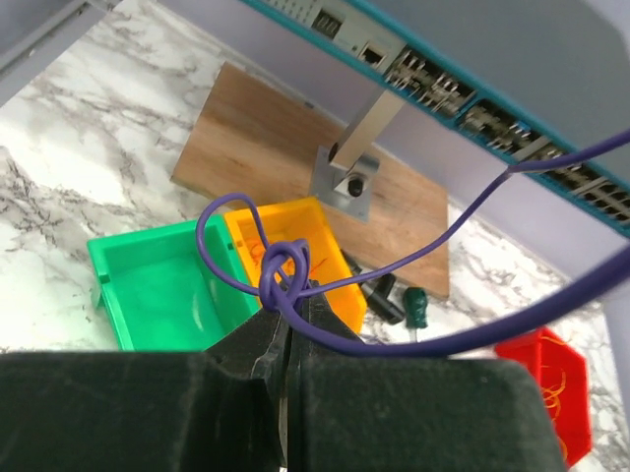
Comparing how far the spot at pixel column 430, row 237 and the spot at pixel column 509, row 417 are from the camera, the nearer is the spot at pixel column 509, row 417.
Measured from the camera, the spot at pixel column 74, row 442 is 2.9 centimetres away.
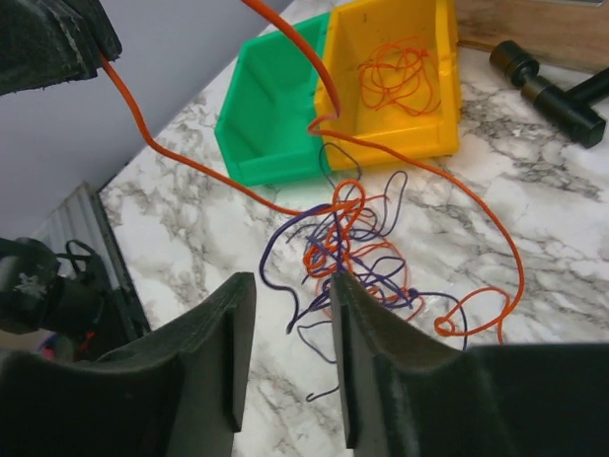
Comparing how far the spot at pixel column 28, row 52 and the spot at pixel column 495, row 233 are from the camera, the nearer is the spot at pixel column 28, row 52.
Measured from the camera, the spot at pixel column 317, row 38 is 44.2 centimetres away.
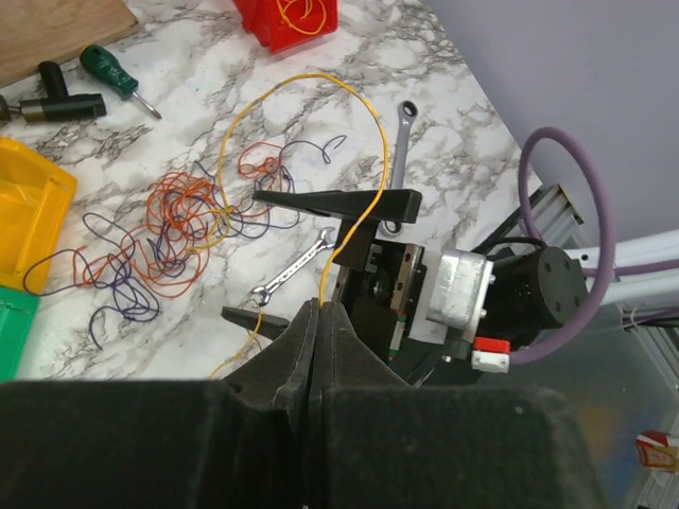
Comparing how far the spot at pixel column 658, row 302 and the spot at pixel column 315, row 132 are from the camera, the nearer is the spot at pixel column 315, row 132.
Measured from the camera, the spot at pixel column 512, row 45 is 70.5 centimetres away.
